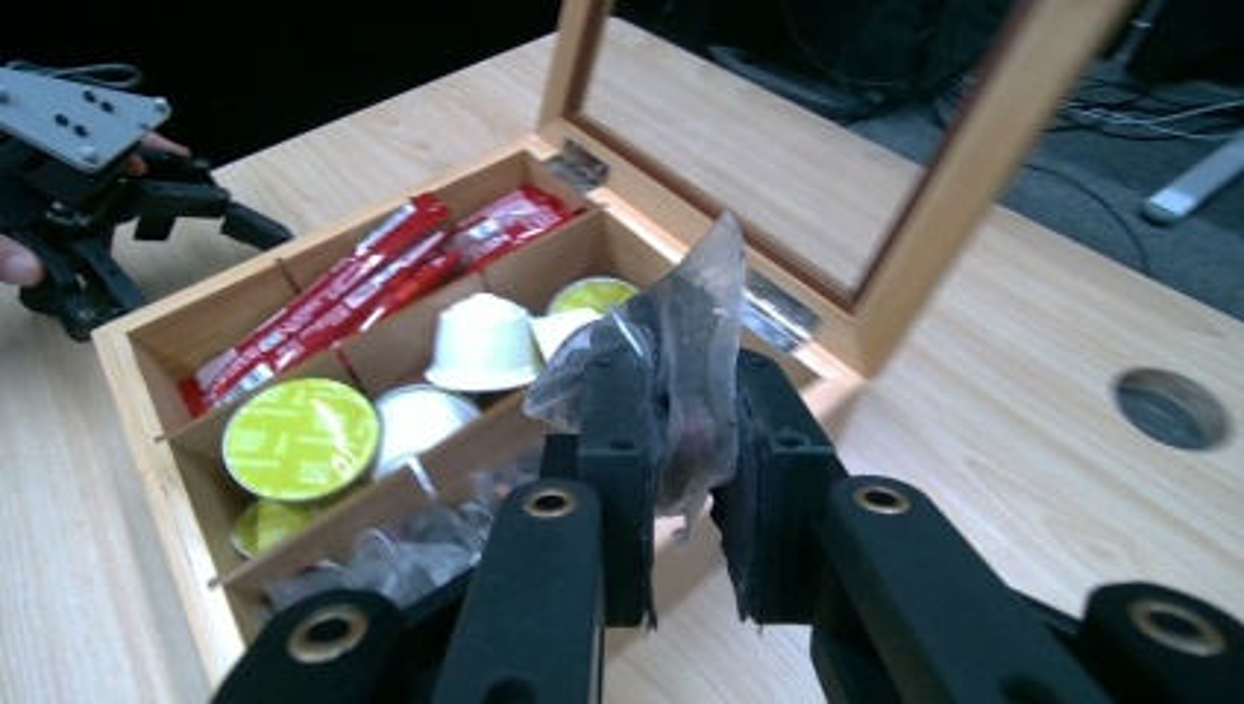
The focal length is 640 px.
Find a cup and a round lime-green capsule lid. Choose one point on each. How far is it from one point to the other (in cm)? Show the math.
Cup: at (485, 359), depth ≈ 26.1 cm
Round lime-green capsule lid: at (300, 441), depth ≈ 23.5 cm
Gap in the image plane ≈ 7.0 cm
Depth gap = 26.1 - 23.5 = 2.6 cm
Total distance = √(gap in the image plane² + depth gap²) = √(7.0² + 2.6²) = 7.5 cm
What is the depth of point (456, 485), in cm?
23.8
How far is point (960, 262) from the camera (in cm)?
38.0
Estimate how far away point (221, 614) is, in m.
0.191
